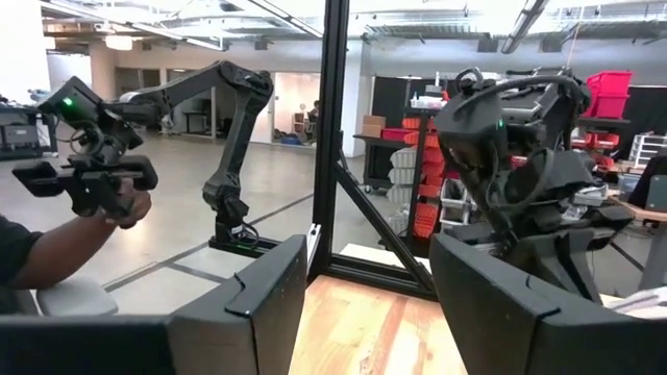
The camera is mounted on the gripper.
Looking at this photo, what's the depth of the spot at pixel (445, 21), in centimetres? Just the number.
455.5
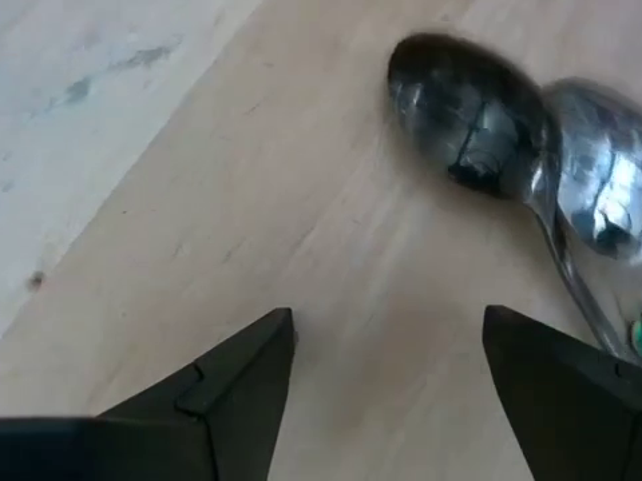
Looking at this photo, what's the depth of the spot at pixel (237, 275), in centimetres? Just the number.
10.7
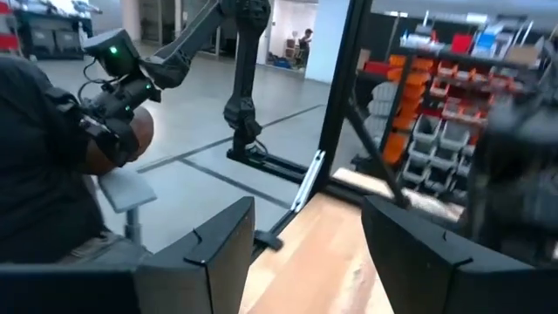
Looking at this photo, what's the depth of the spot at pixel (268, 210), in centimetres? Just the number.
208.2
